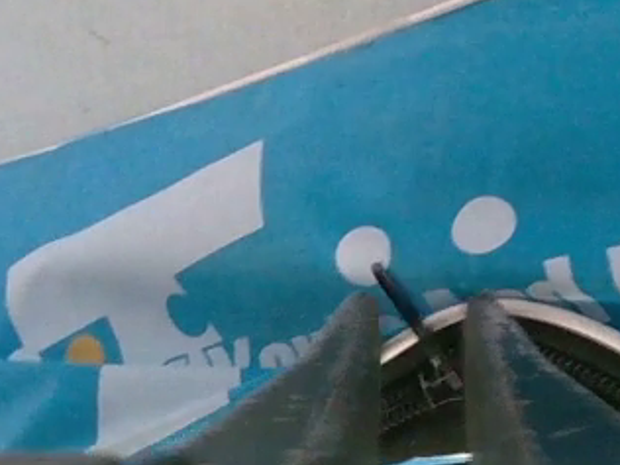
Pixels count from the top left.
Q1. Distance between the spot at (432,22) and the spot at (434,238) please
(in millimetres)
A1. About 58 millimeters

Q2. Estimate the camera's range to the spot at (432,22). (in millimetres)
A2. About 217 millimeters

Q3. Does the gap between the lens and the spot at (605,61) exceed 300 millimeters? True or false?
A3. False

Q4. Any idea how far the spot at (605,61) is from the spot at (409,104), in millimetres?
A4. About 51 millimeters

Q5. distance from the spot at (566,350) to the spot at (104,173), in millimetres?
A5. About 154 millimeters

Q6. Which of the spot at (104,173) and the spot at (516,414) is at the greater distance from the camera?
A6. The spot at (104,173)

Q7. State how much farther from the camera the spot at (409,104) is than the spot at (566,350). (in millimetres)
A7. About 34 millimeters

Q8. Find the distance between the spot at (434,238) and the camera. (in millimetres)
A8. About 202 millimeters

